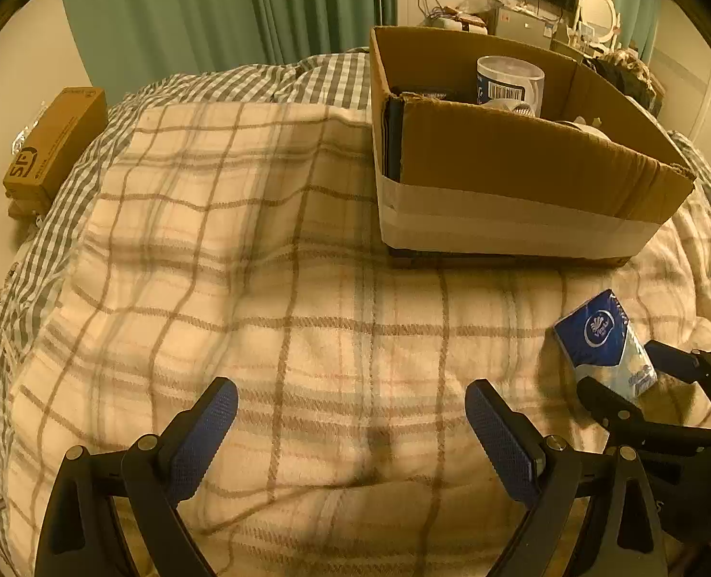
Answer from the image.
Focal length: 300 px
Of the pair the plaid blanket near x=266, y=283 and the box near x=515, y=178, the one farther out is the plaid blanket.
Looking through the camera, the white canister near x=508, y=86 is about 16.8 centimeters away.
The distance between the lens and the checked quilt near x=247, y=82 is 29.9 centimeters.
